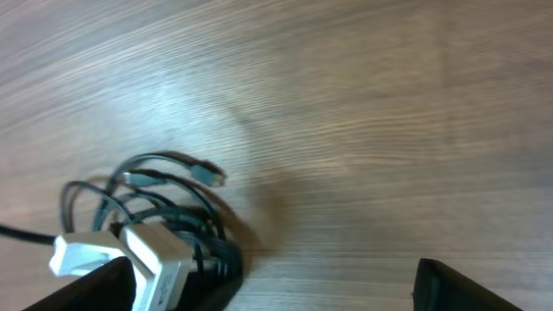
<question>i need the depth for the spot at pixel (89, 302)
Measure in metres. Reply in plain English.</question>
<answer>I'd say 0.073 m.</answer>
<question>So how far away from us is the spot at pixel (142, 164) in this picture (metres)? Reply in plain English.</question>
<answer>That's 0.313 m.</answer>
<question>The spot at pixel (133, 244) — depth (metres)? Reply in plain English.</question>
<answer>About 0.188 m from the camera.</answer>
